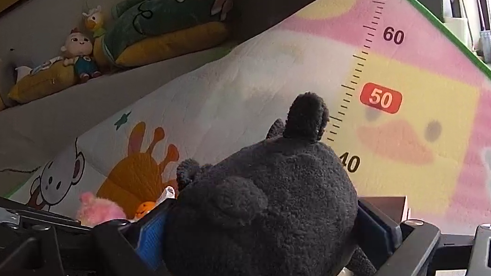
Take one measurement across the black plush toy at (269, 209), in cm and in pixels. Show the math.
Physical size ≈ 6.3 cm
Edge pixels: (162, 246), (351, 181)
Apparent size = √((351 − 162)² + (246 − 181)²) = 200 px
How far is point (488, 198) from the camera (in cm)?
34.0
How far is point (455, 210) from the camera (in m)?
0.354
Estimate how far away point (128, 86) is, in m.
1.224
